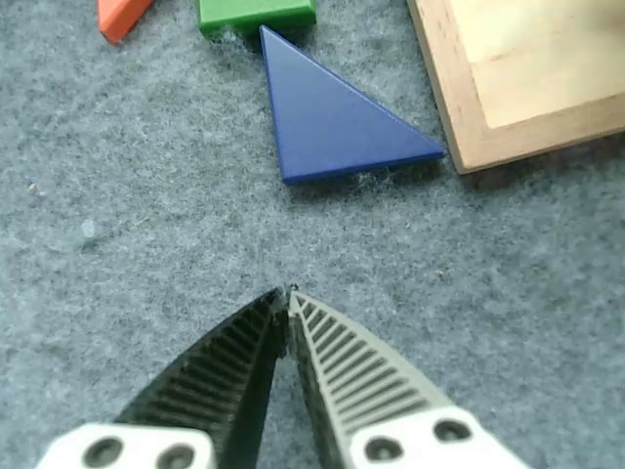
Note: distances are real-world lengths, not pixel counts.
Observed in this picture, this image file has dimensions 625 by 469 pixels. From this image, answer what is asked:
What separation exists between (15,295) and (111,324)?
1.34 inches

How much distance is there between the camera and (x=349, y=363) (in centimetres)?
9.4

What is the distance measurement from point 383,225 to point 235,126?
0.182 feet

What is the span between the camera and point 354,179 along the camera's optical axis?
13.5cm

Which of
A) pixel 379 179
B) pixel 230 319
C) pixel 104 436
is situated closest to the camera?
pixel 104 436

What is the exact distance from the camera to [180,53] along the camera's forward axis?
142 mm

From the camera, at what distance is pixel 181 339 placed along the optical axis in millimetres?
138

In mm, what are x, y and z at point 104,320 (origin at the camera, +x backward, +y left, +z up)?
(-140, 66, -27)

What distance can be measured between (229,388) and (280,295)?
0.144ft

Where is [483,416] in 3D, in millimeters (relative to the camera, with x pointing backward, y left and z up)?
(-127, -49, -52)

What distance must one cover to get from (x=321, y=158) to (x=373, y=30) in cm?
4.5

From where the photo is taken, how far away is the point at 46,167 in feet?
0.47

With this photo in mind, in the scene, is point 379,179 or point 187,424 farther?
point 379,179

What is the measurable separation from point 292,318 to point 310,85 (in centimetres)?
6.6

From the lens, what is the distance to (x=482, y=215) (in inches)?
5.14

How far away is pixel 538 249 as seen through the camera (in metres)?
0.13

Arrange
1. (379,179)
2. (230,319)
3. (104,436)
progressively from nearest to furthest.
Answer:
(104,436) → (230,319) → (379,179)

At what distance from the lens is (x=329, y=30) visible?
138 millimetres

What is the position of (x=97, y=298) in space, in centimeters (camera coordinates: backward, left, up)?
(-14.0, 6.8, -2.0)

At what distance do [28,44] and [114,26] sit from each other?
0.04 metres

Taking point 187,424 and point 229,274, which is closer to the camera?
point 187,424

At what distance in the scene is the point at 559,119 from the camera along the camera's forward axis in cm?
12.1
